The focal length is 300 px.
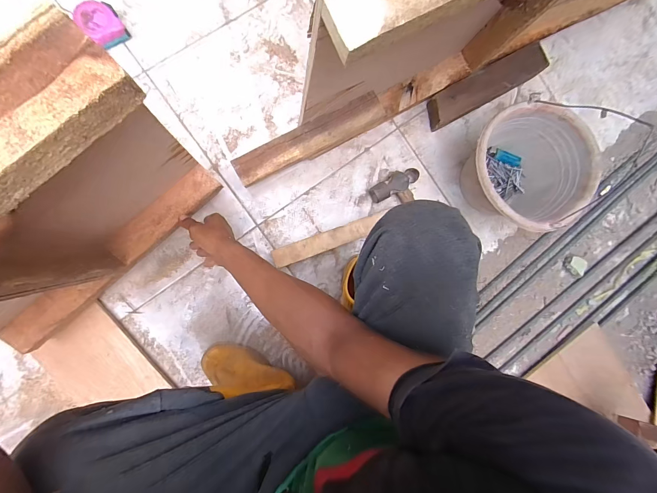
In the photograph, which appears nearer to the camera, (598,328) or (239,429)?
(239,429)

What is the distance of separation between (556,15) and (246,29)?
0.730 m

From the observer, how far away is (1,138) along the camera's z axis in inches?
7.59

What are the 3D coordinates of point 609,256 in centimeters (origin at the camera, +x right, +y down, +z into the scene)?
(72.3, 2.5, 77.9)

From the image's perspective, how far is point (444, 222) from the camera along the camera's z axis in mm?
289

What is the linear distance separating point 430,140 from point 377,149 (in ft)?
0.450

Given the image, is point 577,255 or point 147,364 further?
point 577,255

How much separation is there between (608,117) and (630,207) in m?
0.247

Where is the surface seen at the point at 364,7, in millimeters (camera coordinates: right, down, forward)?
(35, -231, 293)

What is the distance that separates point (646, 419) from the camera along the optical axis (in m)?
0.721

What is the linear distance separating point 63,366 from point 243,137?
22.77 inches

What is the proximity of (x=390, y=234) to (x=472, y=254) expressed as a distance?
0.080 meters

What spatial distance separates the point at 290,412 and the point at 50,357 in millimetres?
527

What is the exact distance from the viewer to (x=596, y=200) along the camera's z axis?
2.579 feet

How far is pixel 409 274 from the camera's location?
0.952 feet

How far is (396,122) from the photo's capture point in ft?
2.355

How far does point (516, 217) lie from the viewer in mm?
571

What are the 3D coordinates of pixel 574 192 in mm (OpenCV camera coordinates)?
(510, -111, 625)

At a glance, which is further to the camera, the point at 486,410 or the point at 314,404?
the point at 314,404

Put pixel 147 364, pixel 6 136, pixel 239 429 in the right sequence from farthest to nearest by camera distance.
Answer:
1. pixel 147 364
2. pixel 239 429
3. pixel 6 136

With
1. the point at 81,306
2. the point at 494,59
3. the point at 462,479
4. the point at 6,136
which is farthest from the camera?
the point at 494,59

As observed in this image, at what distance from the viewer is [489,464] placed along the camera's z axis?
6.52 inches

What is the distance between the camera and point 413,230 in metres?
0.285
